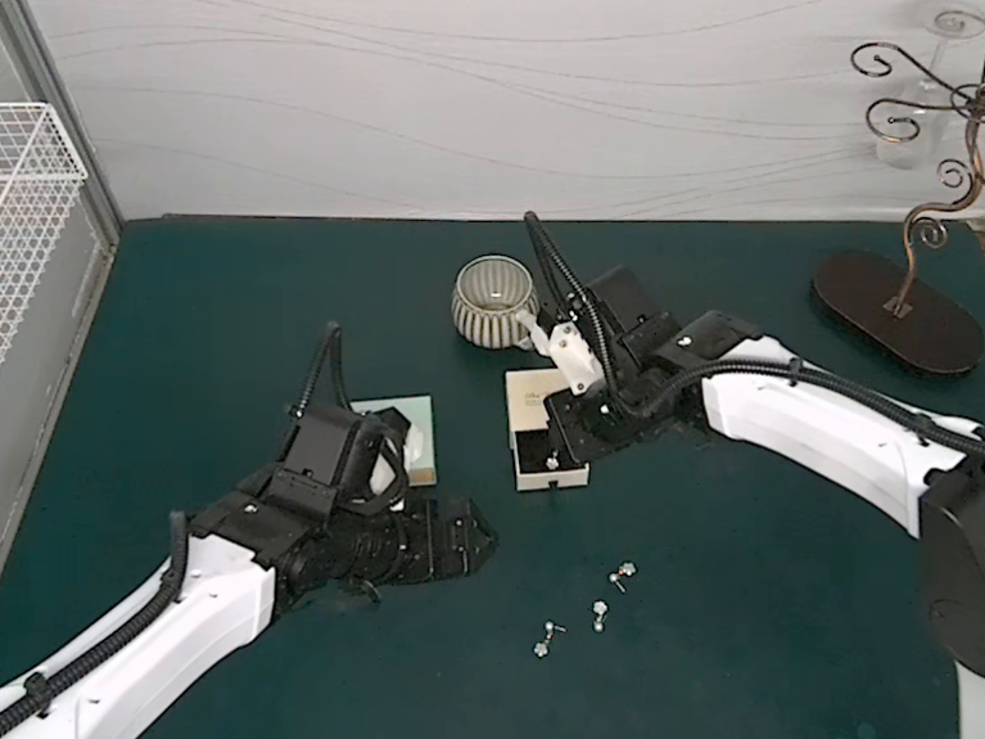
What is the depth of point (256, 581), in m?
0.570
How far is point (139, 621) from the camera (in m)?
0.514
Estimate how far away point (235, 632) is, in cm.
56.3
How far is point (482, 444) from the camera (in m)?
1.027
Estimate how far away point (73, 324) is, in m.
1.182
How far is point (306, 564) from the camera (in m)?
0.613
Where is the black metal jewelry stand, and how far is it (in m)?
(929, 332), 1.126 m
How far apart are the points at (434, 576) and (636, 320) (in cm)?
25.5
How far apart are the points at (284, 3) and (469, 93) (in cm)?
24.3
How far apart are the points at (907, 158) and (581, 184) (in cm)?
39.0
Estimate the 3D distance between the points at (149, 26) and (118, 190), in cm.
26.2
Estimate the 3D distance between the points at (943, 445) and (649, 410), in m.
0.202
